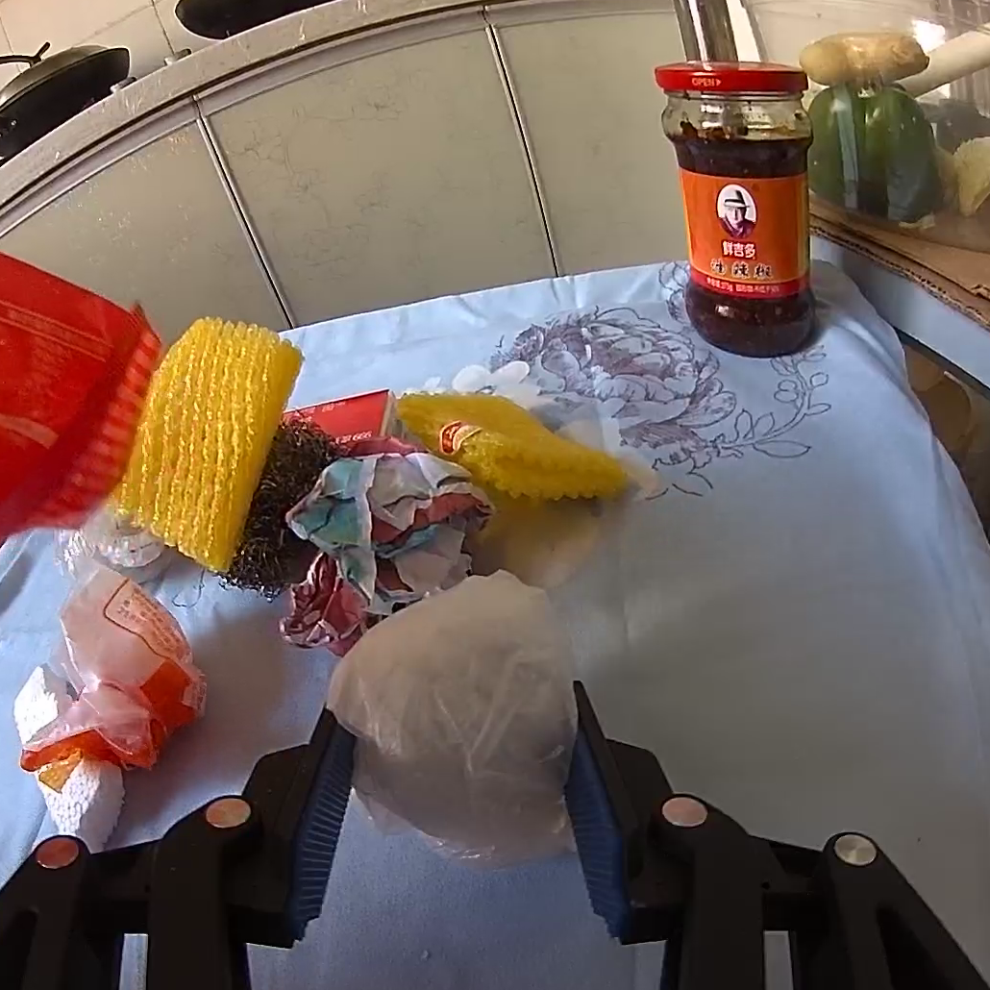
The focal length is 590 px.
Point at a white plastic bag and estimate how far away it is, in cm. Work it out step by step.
Location: (455, 697)
Edge pixels: (357, 749), (574, 702)
Span in the image = √((574 − 357)² + (749 − 702)²) = 222 px
True span ≈ 4.0 cm
Distance from the camera = focal length × true span / span in the image = 590 × 4.0 / 222 = 10.6 cm
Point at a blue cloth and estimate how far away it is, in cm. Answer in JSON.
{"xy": [802, 624], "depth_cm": 14.9}
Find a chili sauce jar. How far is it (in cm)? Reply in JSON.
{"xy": [738, 124], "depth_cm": 16.5}
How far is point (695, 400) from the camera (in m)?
0.233
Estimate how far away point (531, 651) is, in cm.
10.3
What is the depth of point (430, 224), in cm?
73.2
